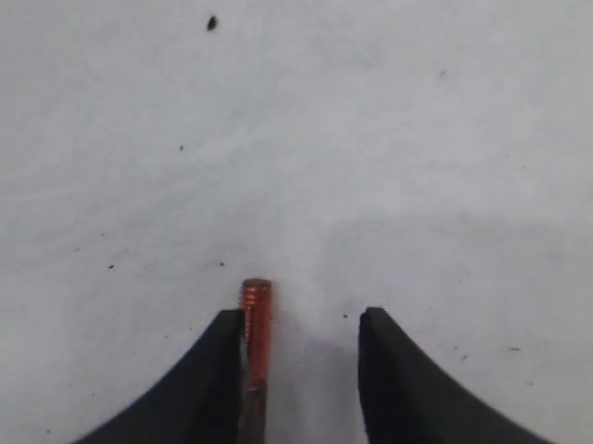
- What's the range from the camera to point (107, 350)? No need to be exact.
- The depth of point (107, 350) is 14 cm.
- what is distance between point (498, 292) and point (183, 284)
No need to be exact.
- Measured point to point, point (498, 292) and point (183, 284) are 10 cm apart.
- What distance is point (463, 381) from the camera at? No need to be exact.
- The depth of point (463, 381) is 15 cm.
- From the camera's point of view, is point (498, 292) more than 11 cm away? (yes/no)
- Yes.
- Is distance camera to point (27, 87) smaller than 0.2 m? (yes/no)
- Yes.
